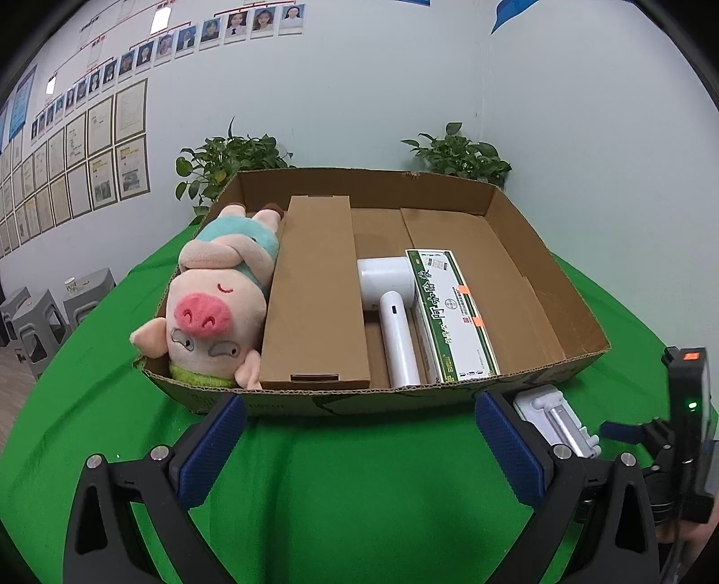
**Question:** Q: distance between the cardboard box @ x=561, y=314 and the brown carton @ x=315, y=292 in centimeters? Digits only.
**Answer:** 33.8

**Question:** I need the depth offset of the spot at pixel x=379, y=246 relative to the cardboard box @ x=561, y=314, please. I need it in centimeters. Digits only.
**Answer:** 11.0

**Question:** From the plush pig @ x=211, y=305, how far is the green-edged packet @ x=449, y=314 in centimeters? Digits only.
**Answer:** 23.7

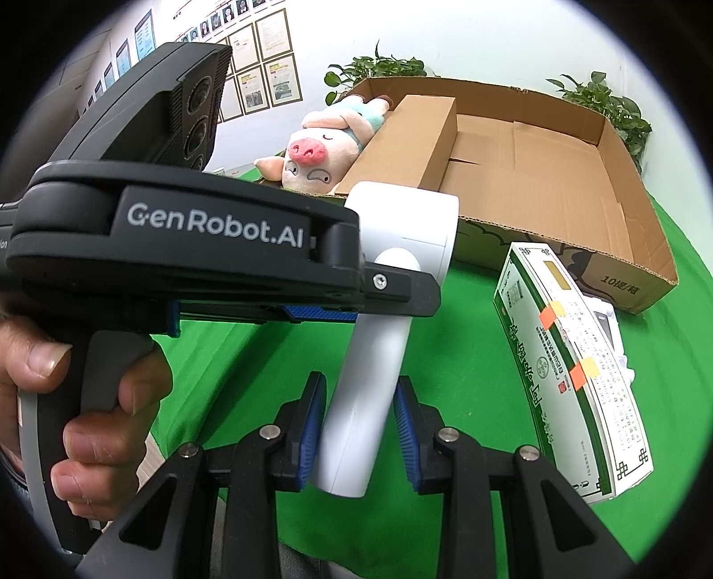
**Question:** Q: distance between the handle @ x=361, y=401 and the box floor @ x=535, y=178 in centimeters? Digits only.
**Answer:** 33.9

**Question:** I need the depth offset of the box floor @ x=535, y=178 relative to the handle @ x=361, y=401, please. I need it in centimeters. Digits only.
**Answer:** 16.8

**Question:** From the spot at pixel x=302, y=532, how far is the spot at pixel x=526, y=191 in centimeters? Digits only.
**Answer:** 38.6

